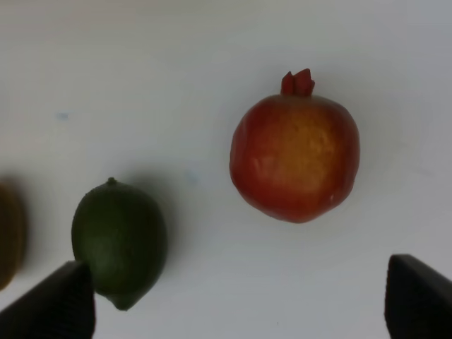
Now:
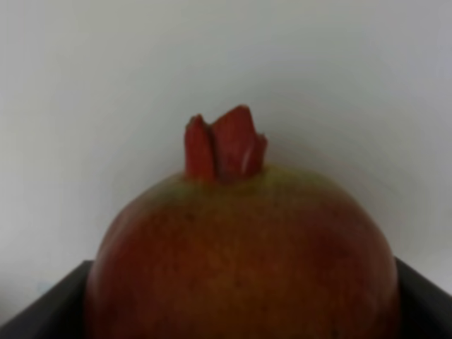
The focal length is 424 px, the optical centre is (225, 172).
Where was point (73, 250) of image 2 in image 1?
[199, 159]
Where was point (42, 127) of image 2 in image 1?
[191, 97]
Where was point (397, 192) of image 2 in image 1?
[365, 132]
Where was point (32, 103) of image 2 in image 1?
[188, 86]
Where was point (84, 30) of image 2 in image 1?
[216, 53]
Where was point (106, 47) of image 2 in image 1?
[226, 61]
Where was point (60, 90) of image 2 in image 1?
[202, 80]
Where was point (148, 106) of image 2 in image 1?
[243, 88]
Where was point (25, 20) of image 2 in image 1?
[190, 48]
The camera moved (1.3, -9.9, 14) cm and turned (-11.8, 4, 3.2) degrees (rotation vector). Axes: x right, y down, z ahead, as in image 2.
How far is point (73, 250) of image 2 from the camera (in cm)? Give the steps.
In image 1: (199, 159)
Lens distortion: small
Without the rotation = (199, 159) rotated by (11.8, -4, -3.2) degrees = (165, 72)
Parallax in y = 72 - 250 = -178 px
Pixels from centre = 72 - 172 = -100 px
Depth = (focal length * move down - pixels from centre * move ahead) / parallax = (424 * (-9.9) - (-100) * 14) / (-178) = (-4197.6 - (-1400)) / (-178) = -2797.6 / (-178) = 15.7 cm
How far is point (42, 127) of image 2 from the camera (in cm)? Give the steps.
In image 1: (191, 97)
Lens distortion: small
Without the rotation = (191, 97) rotated by (11.8, -4, -3.2) degrees = (151, 4)
Parallax in y = 4 - 127 = -123 px
Pixels from centre = 4 - 172 = -168 px
Depth = (focal length * move down - pixels from centre * move ahead) / parallax = (424 * (-9.9) - (-168) * 14) / (-123) = (-4197.6 - (-2352)) / (-123) = -1845.6 / (-123) = 15.0 cm
